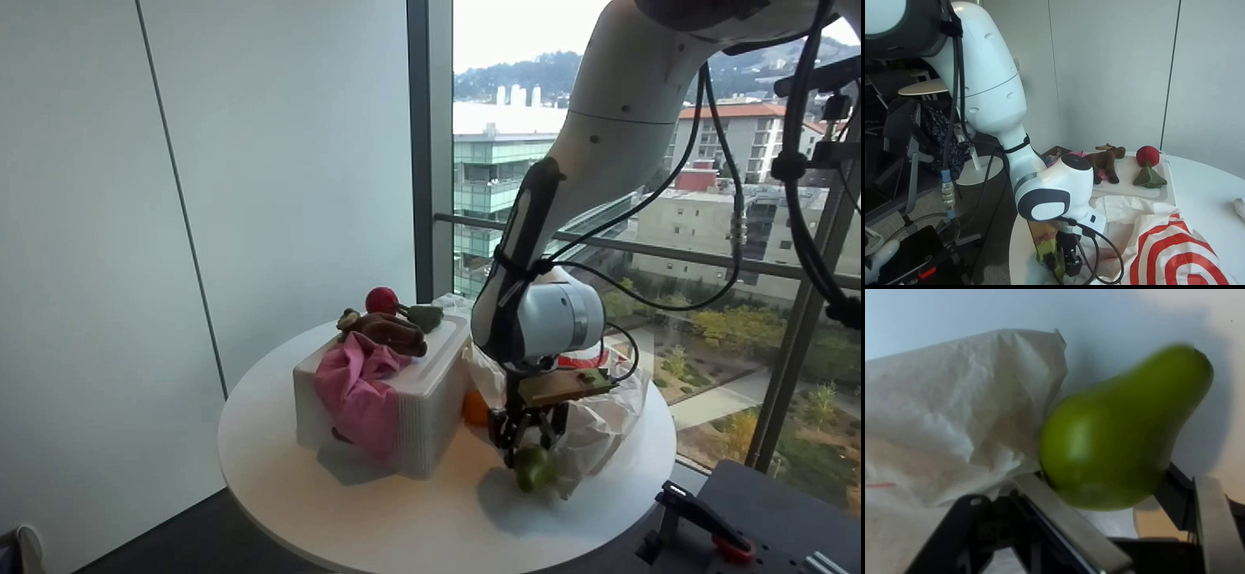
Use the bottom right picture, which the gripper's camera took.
What is the distance between the pear near (1107,448) and point (976,421), measured point to point, in metres? Reply in plain English. They're about 0.060 m apart.
What is the distance between point (1099,327) and point (1227,408), measured point to point, in metres? Reply in plain English. They're about 0.105 m apart.
What is the distance between point (1156,524) and point (1080,495), measured point to point, in metres? Reply in plain English. They're about 0.110 m apart.
What is the distance between point (985,456) and point (1094,324), measured point to point, in metres? Reply in plain English. They're about 0.111 m apart.
Quick one: depth of the pear near (1107,448), in metres? Reply in plain English. Depth: 0.124 m.
Tell me the distance from the camera to point (1080,495). [metres] Reply in plain English. 0.133 m from the camera.
distance from camera to point (1094,324), in metres? Reply in plain English. 0.186 m, roughly.
